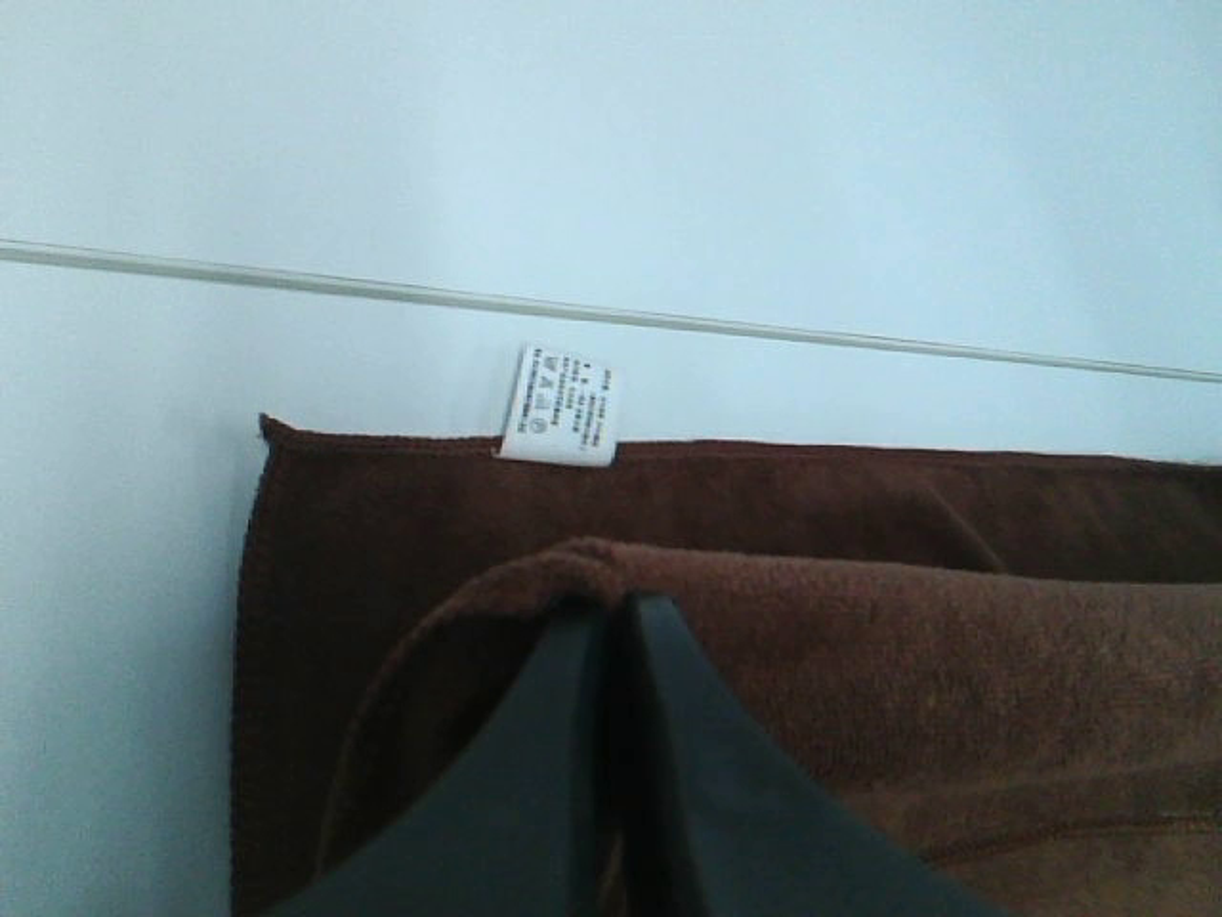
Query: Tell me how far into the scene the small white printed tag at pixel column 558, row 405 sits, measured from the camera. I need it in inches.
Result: I'd estimate 9.2 in.
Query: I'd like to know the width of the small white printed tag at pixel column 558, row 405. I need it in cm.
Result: 2.8 cm, roughly.
